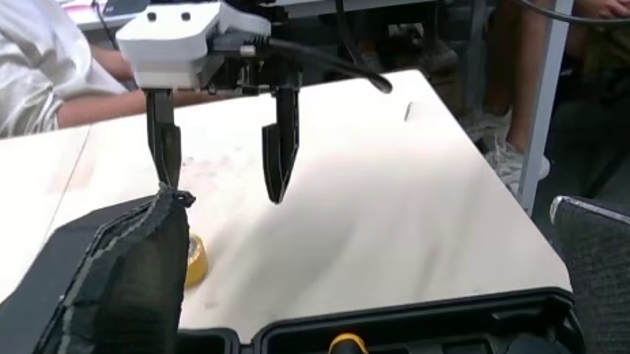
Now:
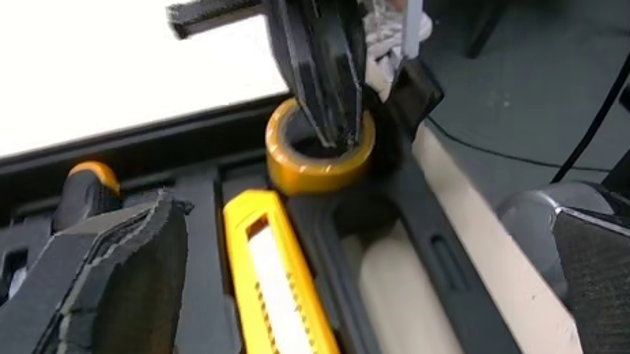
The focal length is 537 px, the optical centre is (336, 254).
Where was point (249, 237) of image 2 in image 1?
out of view
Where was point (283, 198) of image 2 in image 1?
out of view
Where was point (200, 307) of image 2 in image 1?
out of view
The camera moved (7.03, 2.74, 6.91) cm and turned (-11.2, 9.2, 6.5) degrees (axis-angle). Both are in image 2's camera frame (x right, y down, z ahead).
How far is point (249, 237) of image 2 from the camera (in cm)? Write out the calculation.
In image 1: out of view, so can't triangulate
Estimated depth ≈ 21.6 cm
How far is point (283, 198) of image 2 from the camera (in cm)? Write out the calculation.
In image 1: out of view, so can't triangulate
Estimated depth ≈ 23.1 cm
